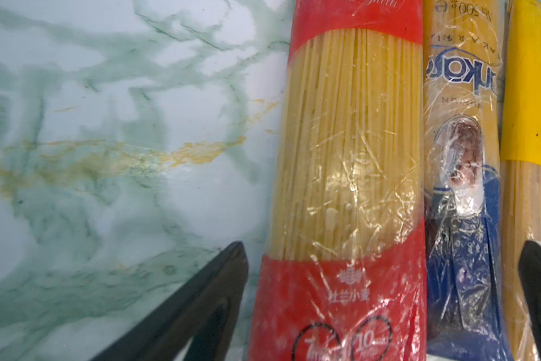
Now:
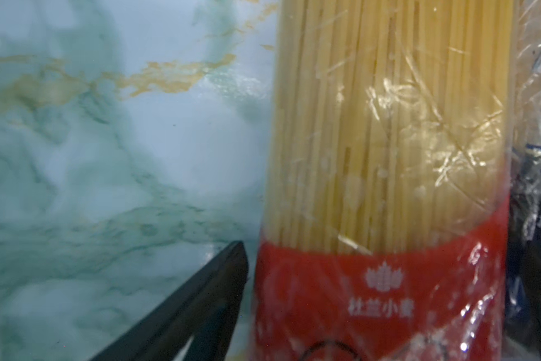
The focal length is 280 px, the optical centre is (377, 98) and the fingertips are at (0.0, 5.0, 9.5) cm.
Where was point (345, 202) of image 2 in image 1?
[326, 226]
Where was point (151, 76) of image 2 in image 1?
[186, 153]
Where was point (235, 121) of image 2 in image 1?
[242, 183]
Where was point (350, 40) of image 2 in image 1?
[330, 128]
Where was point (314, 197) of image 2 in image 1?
[307, 224]
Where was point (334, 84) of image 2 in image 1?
[320, 153]
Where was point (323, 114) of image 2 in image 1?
[313, 172]
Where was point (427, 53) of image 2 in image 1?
[373, 134]
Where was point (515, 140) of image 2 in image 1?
[426, 185]
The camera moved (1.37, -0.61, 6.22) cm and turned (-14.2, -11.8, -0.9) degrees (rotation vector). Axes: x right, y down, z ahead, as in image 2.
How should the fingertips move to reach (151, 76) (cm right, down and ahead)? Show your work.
Same point in image 1: (186, 153)
Lens distortion: small
Corrected for the turn = (186, 153) rotated by (14.2, 11.8, 0.9) degrees = (263, 78)
Shift in x = 263 - 151 = 112 px
Pixels from centre = 263 - 377 = -114 px
Depth = (focal length × move right - pixels from centre × move ahead) / shift = (280 × 1.37 - (-114) × 6.22) / 112 = (383.6 - (-709.08)) / 112 = 1092.68 / 112 = 9.8 cm
Right of the camera = (x - centre x) × depth / focal length = (151 - 377) × 9.8 / 280 = -7.9 cm
Down from the camera = (y - centre y) × depth / focal length = (76 - 98) × 9.8 / 280 = -0.8 cm
From the fingertips = (right, down, depth) - fingertips = (-7.9, -0.8, 9.8) - (0.0, 5.0, 9.5) = (-7.9, -5.8, 0.3) cm
Between the fingers? no
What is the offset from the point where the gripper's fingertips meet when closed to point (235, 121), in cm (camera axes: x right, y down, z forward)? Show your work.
Same point in image 1: (242, 183)
Lens distortion: small
Corrected for the turn = (242, 183) rotated by (14.2, 11.8, 0.9) degrees = (311, 106)
Shift in x = 311 - 235 = 76 px
Pixels from centre = 311 - 377 = -66 px
Depth = (focal length × move right - pixels from centre × move ahead) / shift = (280 × 1.37 - (-66) × 6.22) / 76 = (383.6 - (-410.52)) / 76 = 794.12 / 76 = 10.4 cm
Right of the camera = (x - centre x) × depth / focal length = (235 - 377) × 10.4 / 280 = -5.3 cm
Down from the camera = (y - centre y) × depth / focal length = (121 - 98) × 10.4 / 280 = 0.9 cm
From the fingertips = (right, down, depth) - fingertips = (-5.3, 0.9, 10.4) - (0.0, 5.0, 9.5) = (-5.3, -4.1, 0.9) cm
Between the fingers? no
